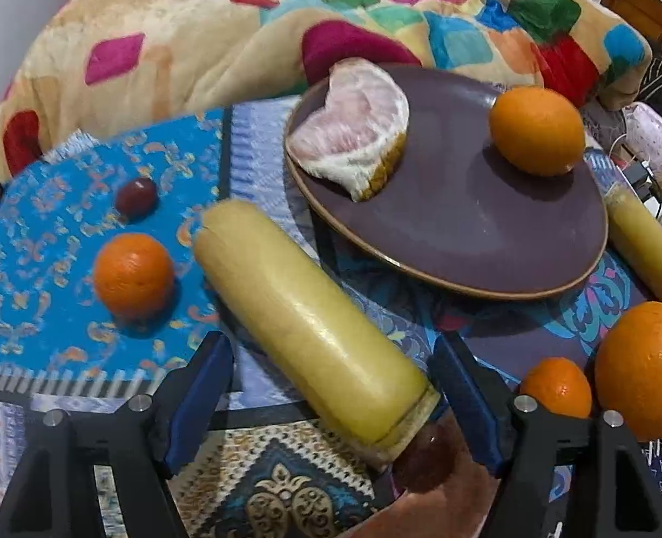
- From this vantage point, how far off is the spot at (168, 288)?
- 12.4 cm
- how far is the spot at (168, 288) from the spot at (66, 259) in real life
- 8.3 cm
- I want to know how far the spot at (424, 31) is from the spot at (262, 488).
- 52.8 cm
- camera to the spot at (79, 407) distance pls
- 10.4 cm
- From the camera's point of view, is the spot at (176, 211) more than 20 cm away? True or false?
- false
- What's the straight distance from the spot at (176, 211) over to the spot at (79, 407)?
- 11.1 cm
